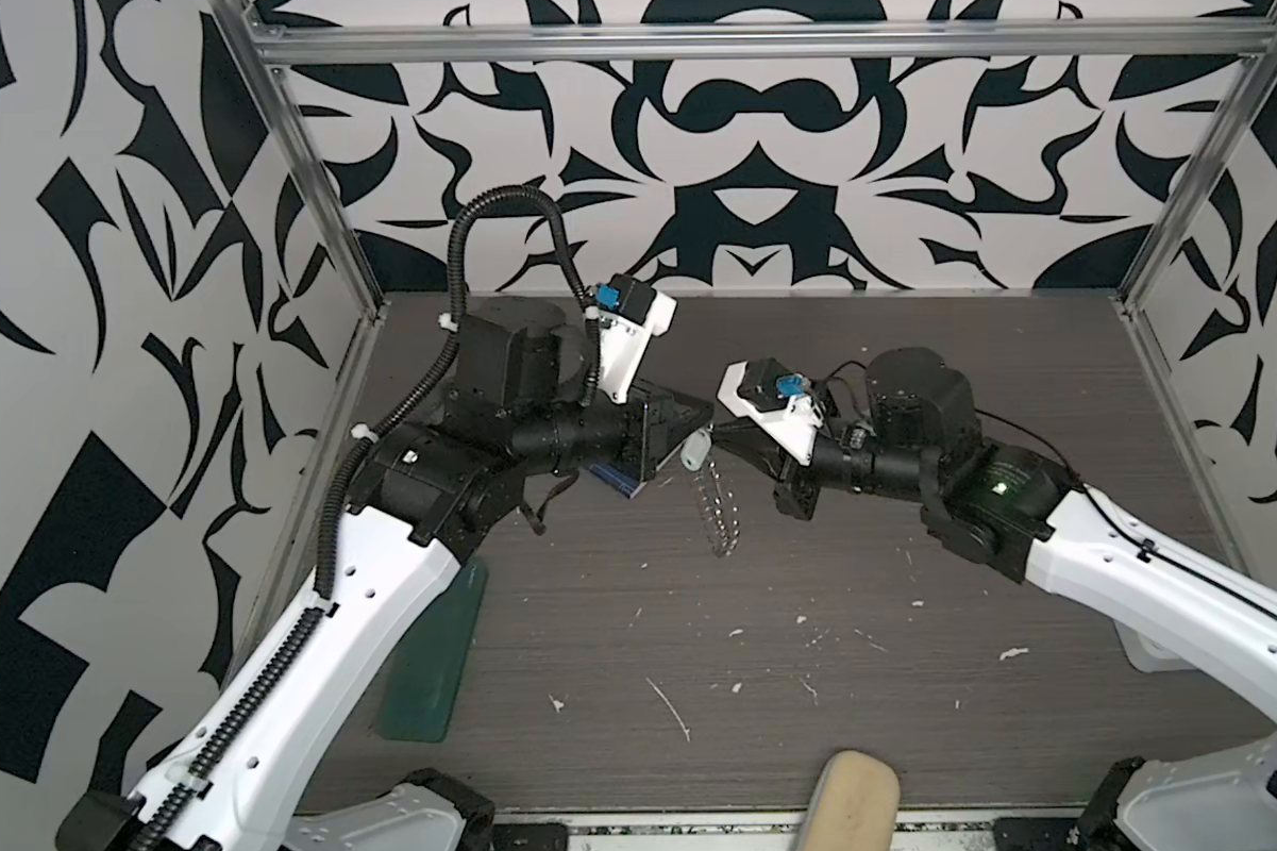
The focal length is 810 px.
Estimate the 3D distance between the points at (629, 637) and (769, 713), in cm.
17.3
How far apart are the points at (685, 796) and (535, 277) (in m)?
0.76
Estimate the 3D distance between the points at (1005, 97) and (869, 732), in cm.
77.6
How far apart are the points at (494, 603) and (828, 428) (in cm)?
50.3
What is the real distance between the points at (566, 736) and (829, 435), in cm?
46.4
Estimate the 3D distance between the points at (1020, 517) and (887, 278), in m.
0.78
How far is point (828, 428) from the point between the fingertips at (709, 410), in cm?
10.8
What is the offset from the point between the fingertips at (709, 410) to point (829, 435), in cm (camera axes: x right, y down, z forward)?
9.3, 1.7, -6.0
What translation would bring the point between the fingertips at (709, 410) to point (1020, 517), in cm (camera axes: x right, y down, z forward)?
20.5, 6.4, -15.4
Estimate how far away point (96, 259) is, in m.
0.73
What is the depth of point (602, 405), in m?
0.59
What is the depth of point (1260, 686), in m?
0.45
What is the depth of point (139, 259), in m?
0.79
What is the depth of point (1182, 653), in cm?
48.8
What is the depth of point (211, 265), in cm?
90.0
